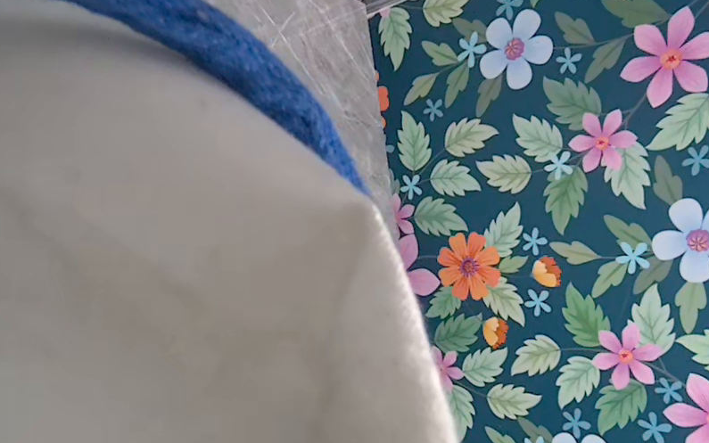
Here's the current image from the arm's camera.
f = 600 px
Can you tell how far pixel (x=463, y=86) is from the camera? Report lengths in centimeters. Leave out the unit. 82.5
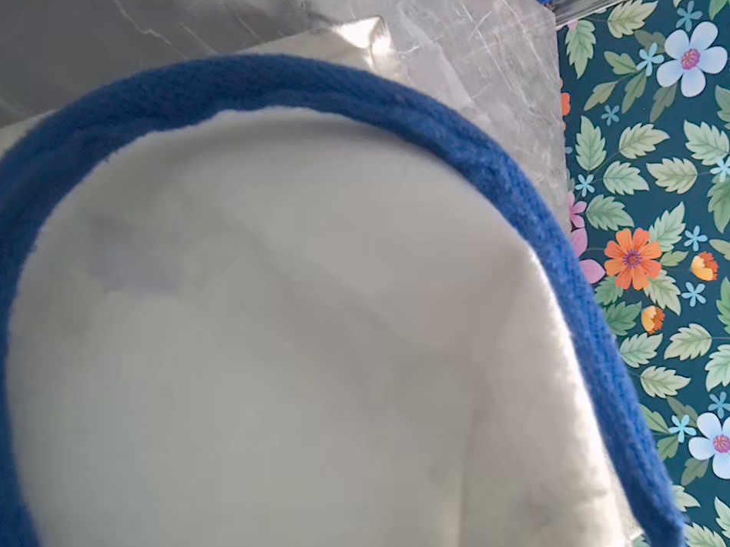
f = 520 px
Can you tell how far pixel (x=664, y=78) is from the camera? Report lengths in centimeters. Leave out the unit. 68.1
